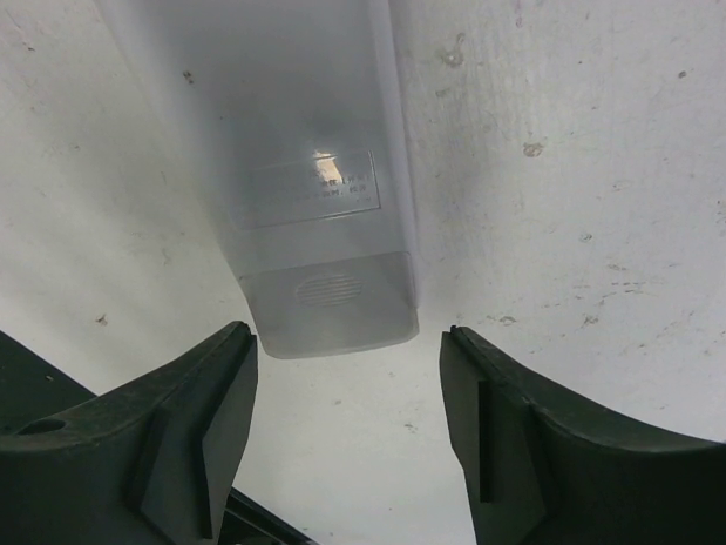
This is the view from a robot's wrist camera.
Question: How far is pixel (343, 412) from where the picture was taken? [centimeters] Answer in JSON.
Answer: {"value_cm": 24.3}

Question: Depth reading at pixel (468, 26)? [centimeters] Answer in JSON.
Answer: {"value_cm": 11.5}

Question: What is the distance between pixel (523, 341) and pixel (468, 26), measured point to point? [centimeters] Answer in JSON.
Answer: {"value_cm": 13.2}

Question: I want to know how far pixel (523, 341) is from the camera. [centimeters] Answer in JSON.
Answer: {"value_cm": 20.8}

Question: distance from pixel (343, 412) to pixel (560, 316)? [centimeters] Answer in JSON.
Answer: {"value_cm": 10.9}

